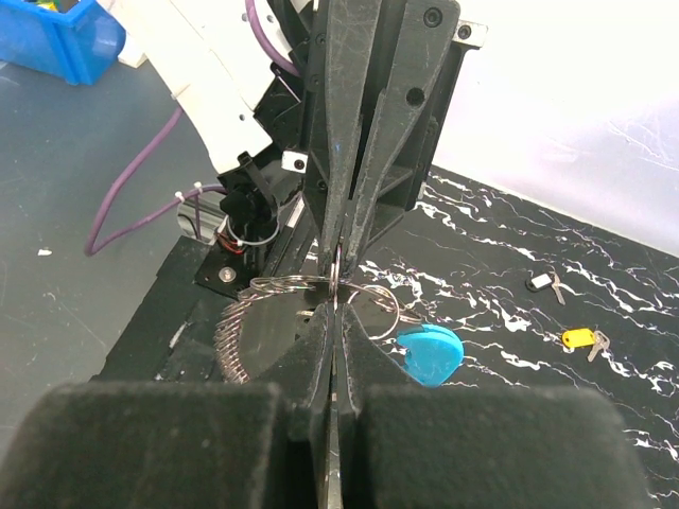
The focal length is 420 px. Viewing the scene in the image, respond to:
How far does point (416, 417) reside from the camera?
3.2cm

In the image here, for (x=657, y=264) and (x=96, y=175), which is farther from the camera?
(x=657, y=264)

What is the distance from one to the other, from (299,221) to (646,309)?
526 mm

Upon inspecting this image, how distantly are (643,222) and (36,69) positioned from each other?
39.77 inches

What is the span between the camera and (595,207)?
2.312 feet

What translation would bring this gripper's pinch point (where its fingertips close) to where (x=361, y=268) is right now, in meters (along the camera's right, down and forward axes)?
(0.029, -0.006, 0.402)

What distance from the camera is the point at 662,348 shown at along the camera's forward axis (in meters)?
0.58

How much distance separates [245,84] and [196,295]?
0.26 metres

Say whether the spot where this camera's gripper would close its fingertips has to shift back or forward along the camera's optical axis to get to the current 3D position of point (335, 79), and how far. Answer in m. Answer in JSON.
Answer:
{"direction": "forward", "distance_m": 0.024}

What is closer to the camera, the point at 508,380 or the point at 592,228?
the point at 508,380

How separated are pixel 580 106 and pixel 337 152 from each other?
1.889 ft

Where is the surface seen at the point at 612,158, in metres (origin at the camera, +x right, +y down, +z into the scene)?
(0.422, -0.155, 0.637)

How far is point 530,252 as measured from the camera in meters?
0.62

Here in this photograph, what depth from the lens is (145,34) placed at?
0.36 meters

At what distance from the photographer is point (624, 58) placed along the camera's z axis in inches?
20.89

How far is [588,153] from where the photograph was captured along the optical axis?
64.3 centimetres

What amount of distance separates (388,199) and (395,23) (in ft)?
0.26

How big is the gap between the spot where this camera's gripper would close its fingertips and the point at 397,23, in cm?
12.8

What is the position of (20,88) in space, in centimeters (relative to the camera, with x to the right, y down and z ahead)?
(-47.1, -25.1, 60.6)

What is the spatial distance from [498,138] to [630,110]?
17.9cm

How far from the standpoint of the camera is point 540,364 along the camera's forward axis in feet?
1.73

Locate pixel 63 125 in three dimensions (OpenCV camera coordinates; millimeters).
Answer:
(-393, -189, 584)

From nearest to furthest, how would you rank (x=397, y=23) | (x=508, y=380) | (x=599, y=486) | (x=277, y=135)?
1. (x=599, y=486)
2. (x=397, y=23)
3. (x=277, y=135)
4. (x=508, y=380)

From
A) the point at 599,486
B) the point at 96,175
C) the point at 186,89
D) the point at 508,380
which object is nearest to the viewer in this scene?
the point at 599,486

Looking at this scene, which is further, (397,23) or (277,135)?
(277,135)

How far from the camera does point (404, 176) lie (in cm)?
19.7

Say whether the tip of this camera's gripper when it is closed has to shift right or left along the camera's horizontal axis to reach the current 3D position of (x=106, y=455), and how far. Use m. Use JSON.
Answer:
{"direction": "left", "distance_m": 0.016}
